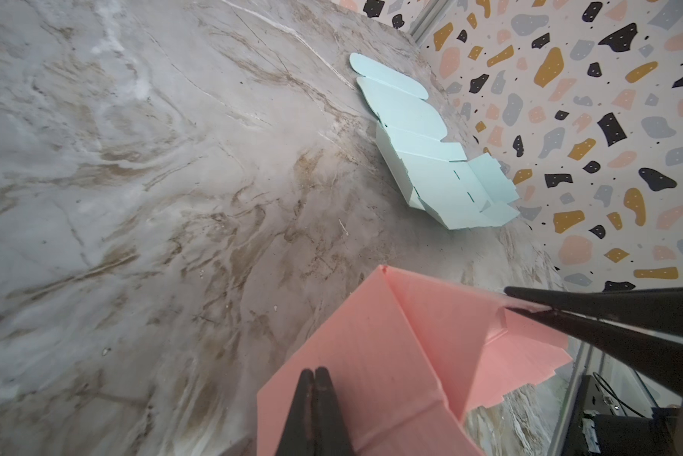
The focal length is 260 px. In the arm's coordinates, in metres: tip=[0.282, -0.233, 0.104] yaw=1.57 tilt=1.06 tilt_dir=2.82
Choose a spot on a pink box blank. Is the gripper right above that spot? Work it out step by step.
Pink box blank: at (405, 353)
Where the gripper would land: (265, 390)
Gap right in the picture ≈ 0.014 m
Gap up in the picture ≈ 0.008 m
Picture right, in the arm's axes = (cos(yaw), sin(yaw)) = (cos(1.57), sin(1.57)) = (0.001, 1.000)
Picture up, in the arm's axes = (-sin(yaw), cos(yaw)) = (-1.000, 0.001)
Move = gap right × picture right + gap up × picture up = 0.014 × (0.001, 1.000) + 0.008 × (-1.000, 0.001) = (-0.008, 0.014) m
Goal = tip + move = (0.282, -0.233) + (-0.008, 0.014) = (0.274, -0.219) m
Length of the move = √((-0.008)² + 0.014²) = 0.016 m
Lined up (within 0.02 m)? 0.016 < 0.02, so yes
